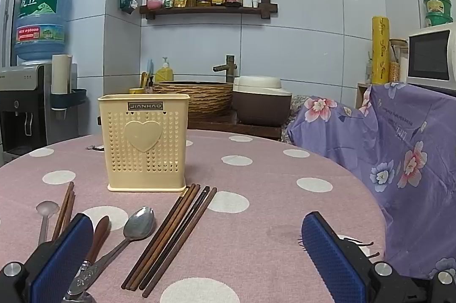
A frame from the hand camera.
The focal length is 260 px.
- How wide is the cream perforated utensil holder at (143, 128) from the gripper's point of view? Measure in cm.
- Close to 13.2 centimeters.
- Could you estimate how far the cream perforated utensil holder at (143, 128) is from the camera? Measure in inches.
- 15.4 inches, roughly.
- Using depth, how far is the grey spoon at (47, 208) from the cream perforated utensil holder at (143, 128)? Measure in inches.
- About 7.7 inches, straight-line.
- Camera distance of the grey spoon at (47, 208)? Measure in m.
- I'd estimate 0.333 meters.
